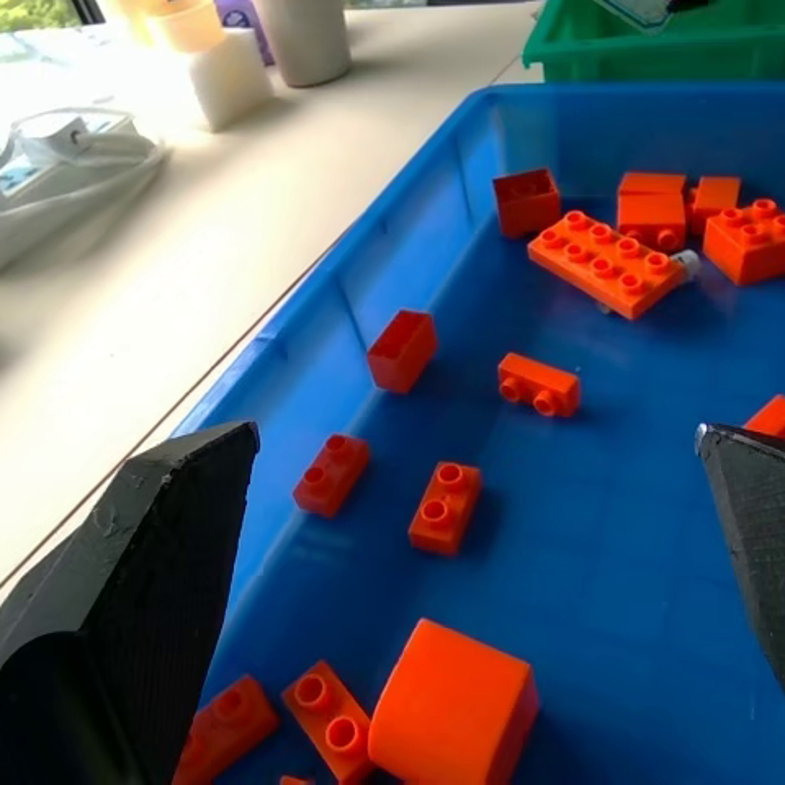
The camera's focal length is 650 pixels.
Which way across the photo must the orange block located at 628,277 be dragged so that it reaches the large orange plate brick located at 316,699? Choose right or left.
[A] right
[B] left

[B]

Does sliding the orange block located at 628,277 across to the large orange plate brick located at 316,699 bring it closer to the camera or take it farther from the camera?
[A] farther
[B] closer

[B]

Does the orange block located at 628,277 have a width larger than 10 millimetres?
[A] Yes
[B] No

[A]

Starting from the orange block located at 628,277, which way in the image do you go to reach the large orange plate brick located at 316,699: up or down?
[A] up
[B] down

[B]

